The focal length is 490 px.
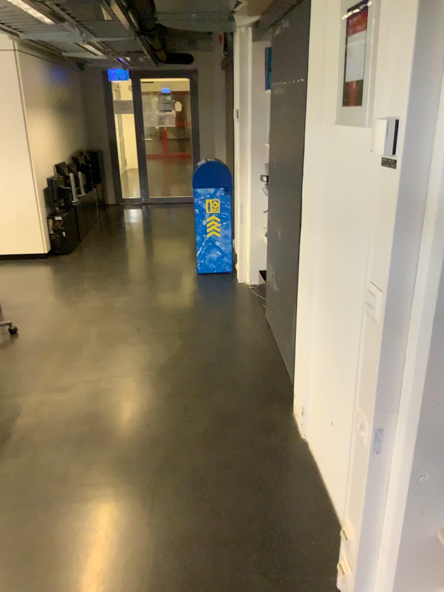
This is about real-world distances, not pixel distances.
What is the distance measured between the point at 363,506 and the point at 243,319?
2.44 metres

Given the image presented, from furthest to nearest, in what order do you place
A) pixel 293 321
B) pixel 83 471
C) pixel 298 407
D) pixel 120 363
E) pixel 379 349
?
1. pixel 120 363
2. pixel 293 321
3. pixel 298 407
4. pixel 83 471
5. pixel 379 349

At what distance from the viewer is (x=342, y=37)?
1618 mm

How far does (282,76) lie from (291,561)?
2733mm

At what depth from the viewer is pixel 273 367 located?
3125 millimetres

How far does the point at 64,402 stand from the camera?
109 inches

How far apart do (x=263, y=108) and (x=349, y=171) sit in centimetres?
265

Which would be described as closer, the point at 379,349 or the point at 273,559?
the point at 379,349

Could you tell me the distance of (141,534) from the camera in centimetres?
191

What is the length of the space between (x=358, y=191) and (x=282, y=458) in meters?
1.34

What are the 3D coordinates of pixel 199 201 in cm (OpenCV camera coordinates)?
(-21, -83, 463)

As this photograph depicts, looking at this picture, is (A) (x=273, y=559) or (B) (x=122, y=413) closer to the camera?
(A) (x=273, y=559)

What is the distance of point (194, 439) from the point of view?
2453 mm

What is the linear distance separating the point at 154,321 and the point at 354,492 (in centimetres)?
254

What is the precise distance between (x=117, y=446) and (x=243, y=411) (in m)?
0.69

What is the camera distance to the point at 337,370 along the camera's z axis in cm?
186

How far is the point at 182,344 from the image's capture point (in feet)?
11.3

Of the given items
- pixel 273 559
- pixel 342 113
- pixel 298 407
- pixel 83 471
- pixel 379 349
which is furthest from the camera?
pixel 298 407

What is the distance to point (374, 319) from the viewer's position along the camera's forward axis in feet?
4.13

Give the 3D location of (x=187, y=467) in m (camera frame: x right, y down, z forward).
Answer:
(-0.16, 0.82, 2.27)

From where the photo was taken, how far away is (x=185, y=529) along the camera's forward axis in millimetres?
1930

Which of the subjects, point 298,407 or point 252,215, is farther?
point 252,215

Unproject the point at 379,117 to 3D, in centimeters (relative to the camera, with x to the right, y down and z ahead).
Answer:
(42, -46, 132)
